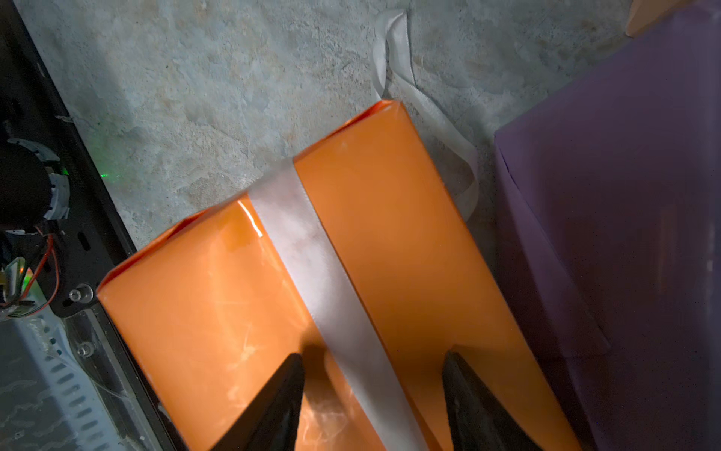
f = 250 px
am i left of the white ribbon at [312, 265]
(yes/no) no
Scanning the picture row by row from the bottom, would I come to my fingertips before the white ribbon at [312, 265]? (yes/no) yes
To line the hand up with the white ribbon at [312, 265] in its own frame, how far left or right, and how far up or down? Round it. left: 2 centimetres, then up: 3 centimetres
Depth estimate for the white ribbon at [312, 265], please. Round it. around 9 centimetres
